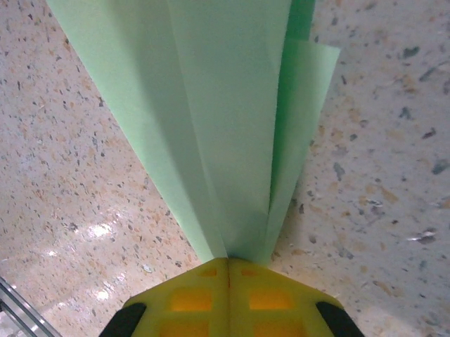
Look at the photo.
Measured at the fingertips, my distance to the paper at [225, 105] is 5.6 cm.
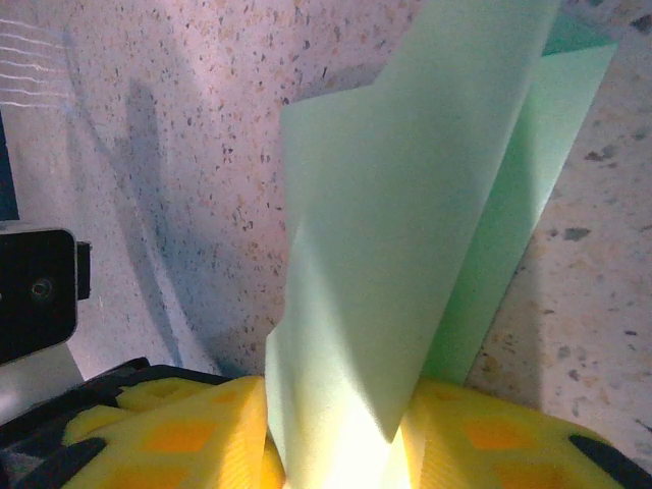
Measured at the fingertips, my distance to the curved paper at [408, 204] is 4.7 cm.
